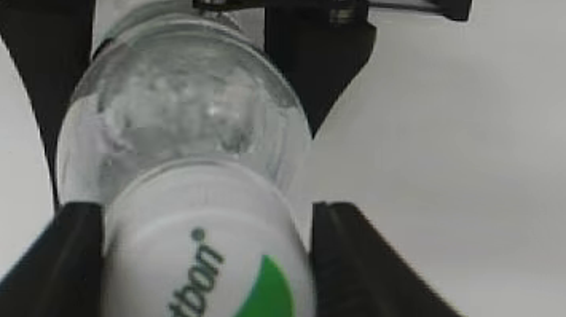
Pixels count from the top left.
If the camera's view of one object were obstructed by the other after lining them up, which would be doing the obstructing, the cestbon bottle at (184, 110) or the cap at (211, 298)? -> the cap
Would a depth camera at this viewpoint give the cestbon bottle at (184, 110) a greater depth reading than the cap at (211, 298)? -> yes
